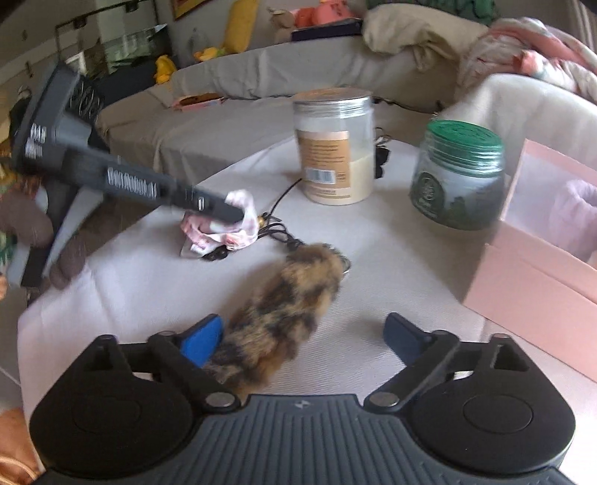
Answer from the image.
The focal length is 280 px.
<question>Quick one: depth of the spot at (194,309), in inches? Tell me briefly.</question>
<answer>It's roughly 7.3 inches from the lens.</answer>
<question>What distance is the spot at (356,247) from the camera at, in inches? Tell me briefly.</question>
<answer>It's 8.4 inches away.</answer>
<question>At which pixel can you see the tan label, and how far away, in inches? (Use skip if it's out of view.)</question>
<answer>(336,149), 8.8 inches</answer>
